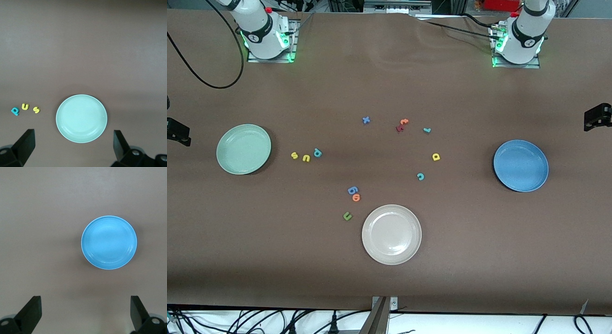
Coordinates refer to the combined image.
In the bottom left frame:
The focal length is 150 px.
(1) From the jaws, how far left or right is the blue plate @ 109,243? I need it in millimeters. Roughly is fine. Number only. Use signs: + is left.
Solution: -59
